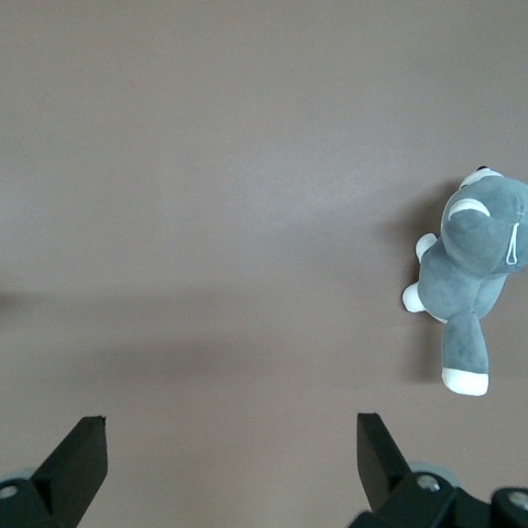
- Which direction, up or down in its own view, must the hand go to point right at the toy at x=497, y=224?
- To point straight at the toy at x=497, y=224, the robot's hand shifts in its camera picture up.
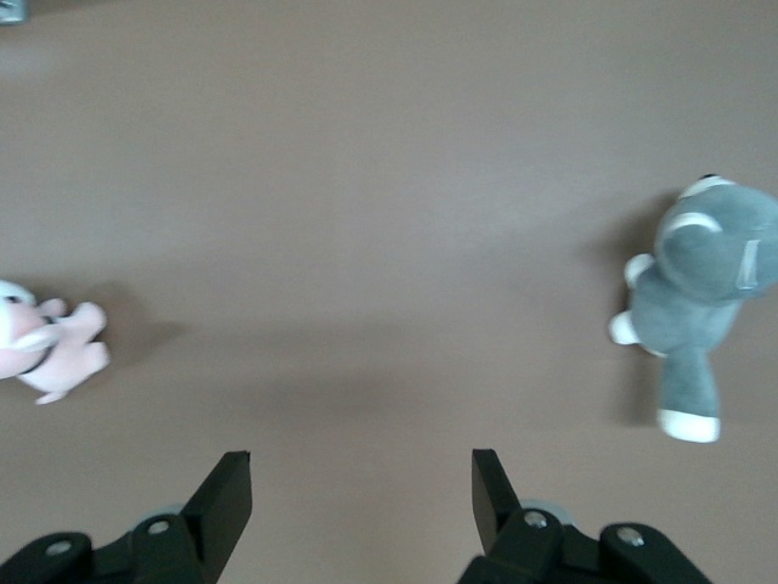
- Which direction, up or down in its own view, must the hand go to point right at the toy at x=714, y=262?
- To point straight at the toy at x=714, y=262, the robot's hand shifts in its camera picture up.
